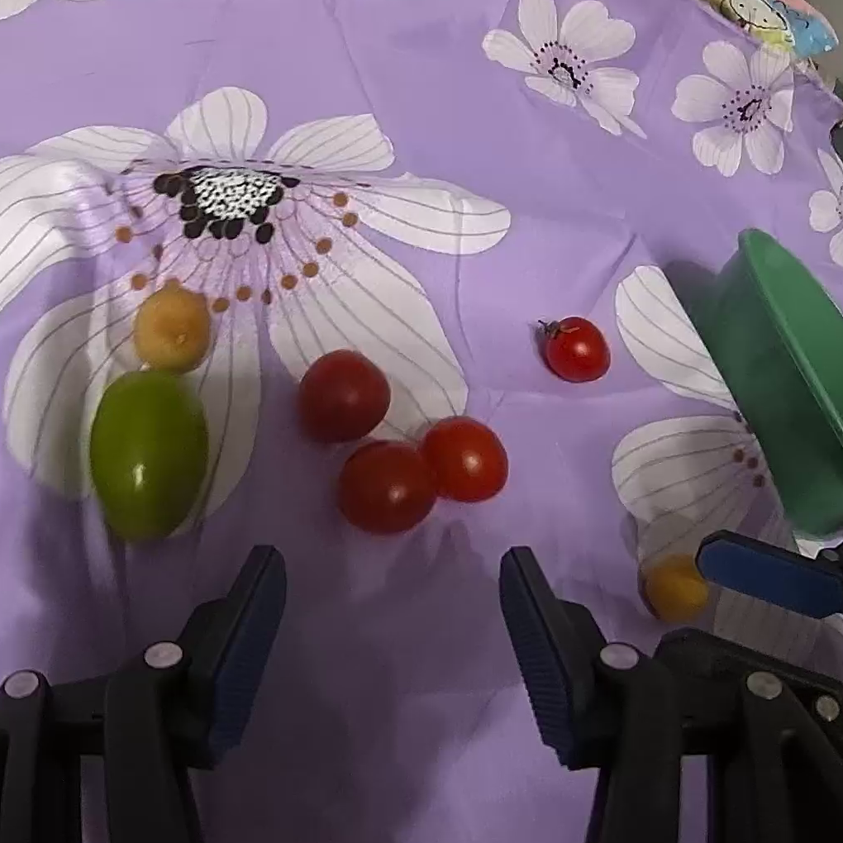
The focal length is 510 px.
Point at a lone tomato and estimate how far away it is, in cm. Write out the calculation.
Pixel: (578, 350)
Endpoints: (569, 316), (577, 383)
Span in the image = √((577 − 569)² + (383 − 316)²) = 67 px
Real span ≈ 2.9 cm
Distance from the camera = focal length × real span / span in the image = 510 × 2.9 / 67 = 22.1 cm
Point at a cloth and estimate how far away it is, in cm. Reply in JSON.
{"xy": [400, 759], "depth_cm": 12.1}
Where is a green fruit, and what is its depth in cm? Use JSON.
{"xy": [144, 453], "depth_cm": 11.1}
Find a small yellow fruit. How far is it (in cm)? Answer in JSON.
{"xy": [677, 589], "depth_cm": 16.4}
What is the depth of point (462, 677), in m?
0.139
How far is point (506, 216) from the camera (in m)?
0.210
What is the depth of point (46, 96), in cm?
18.2
